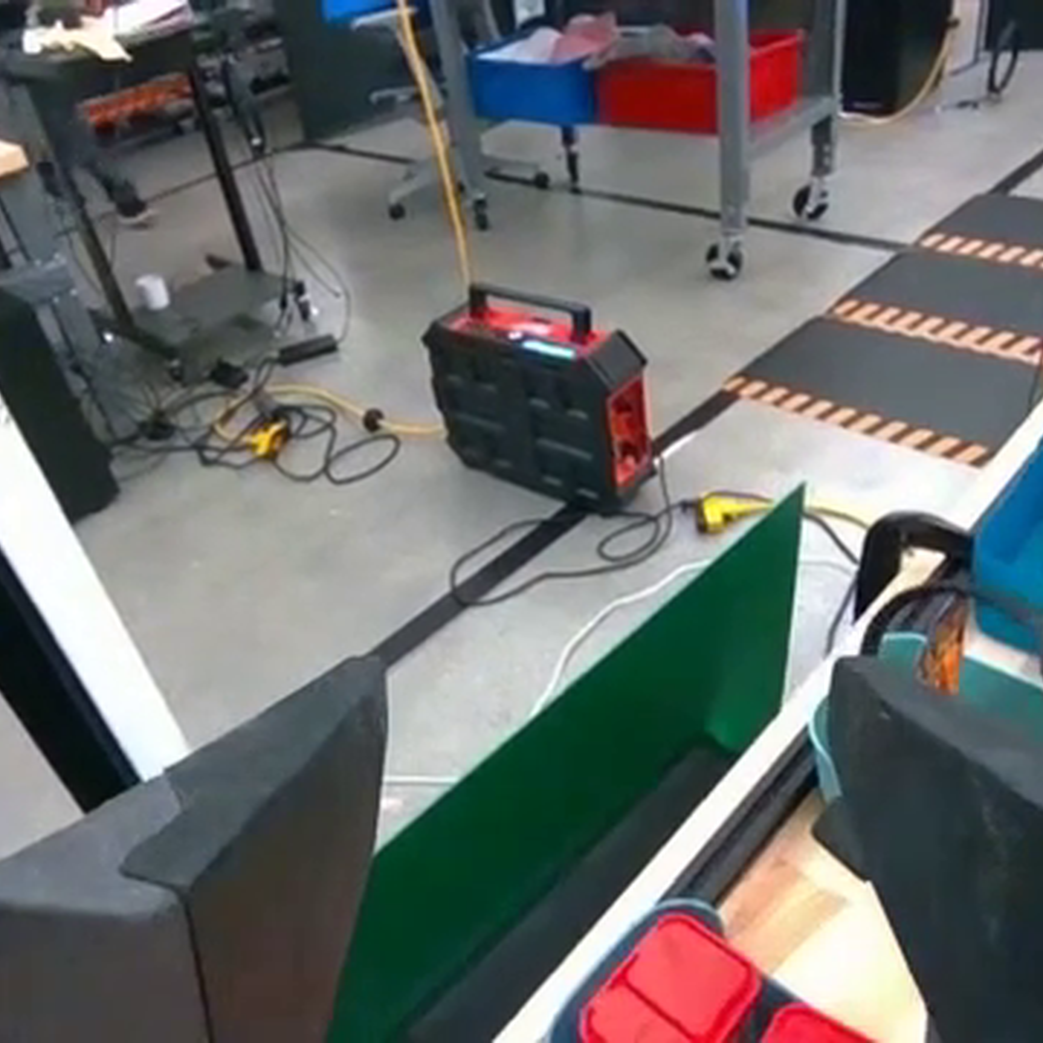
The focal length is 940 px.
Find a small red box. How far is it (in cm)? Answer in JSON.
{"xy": [676, 998], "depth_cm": 36.0}
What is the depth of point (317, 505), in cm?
240.5
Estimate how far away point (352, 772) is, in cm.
9.0
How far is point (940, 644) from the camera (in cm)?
45.2
